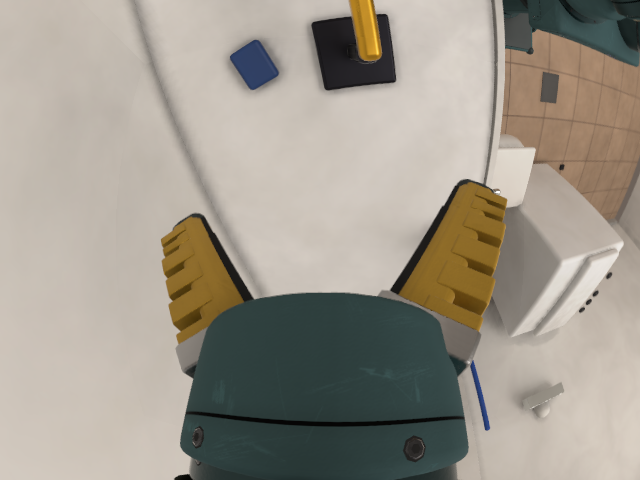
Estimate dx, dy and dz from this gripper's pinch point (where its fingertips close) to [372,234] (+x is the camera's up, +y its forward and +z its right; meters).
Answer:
(0.005, 0.523, 0.127)

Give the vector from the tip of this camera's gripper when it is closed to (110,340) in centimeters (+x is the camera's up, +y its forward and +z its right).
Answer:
(-13.7, 12.1, -27.2)

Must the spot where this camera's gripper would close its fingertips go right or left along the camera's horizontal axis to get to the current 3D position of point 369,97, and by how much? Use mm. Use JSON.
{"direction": "right", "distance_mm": 86}

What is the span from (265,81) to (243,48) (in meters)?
0.072

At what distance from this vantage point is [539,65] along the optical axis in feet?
2.904

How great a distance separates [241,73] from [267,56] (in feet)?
0.175

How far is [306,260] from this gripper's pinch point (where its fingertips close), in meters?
0.590

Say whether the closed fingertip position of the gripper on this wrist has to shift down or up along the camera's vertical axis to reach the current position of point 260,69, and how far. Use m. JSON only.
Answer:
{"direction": "up", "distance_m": 0.277}

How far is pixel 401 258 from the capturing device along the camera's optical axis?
70.0cm

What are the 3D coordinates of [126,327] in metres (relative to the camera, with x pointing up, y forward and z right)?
(-0.120, 0.273, -0.265)

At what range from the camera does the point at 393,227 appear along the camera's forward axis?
62.5 centimetres

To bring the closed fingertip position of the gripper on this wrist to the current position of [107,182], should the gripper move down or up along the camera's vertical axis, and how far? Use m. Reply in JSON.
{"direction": "up", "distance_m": 0.071}

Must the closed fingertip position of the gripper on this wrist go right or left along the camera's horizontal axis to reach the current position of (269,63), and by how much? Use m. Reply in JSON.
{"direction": "left", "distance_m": 0.088}

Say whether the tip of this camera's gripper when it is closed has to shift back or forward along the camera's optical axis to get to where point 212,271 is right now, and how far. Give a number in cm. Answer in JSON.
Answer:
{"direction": "back", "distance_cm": 3.6}

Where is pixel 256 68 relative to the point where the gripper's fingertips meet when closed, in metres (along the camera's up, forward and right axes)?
(0.278, 0.244, -0.110)

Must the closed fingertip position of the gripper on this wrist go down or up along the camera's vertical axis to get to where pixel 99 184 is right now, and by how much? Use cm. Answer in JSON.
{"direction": "up", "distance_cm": 6.5}

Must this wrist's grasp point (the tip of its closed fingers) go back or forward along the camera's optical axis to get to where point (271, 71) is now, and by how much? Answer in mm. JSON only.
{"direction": "forward", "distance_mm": 249}

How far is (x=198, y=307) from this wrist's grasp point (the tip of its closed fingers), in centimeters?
6.9

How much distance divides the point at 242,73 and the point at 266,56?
0.050 m

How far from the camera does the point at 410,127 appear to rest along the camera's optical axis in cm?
45.4
